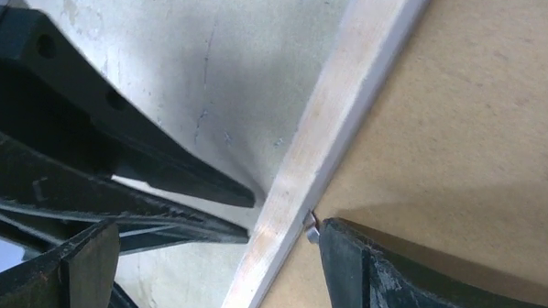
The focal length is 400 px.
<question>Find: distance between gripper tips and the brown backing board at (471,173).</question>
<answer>83 mm.</answer>
